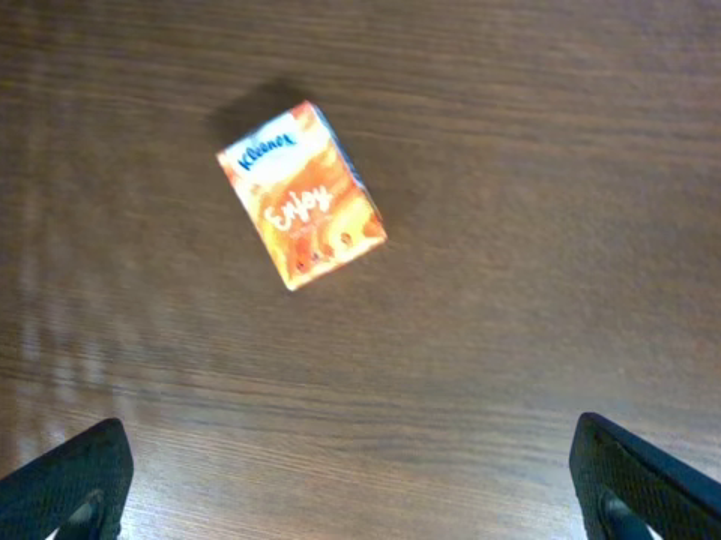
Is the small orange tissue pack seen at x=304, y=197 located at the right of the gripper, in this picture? no
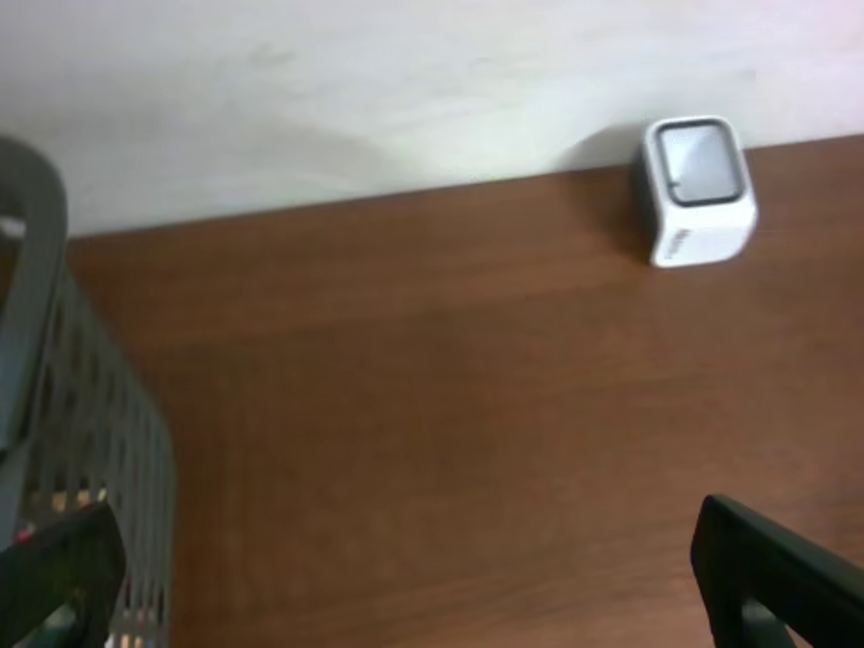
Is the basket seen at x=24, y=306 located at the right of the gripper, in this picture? no
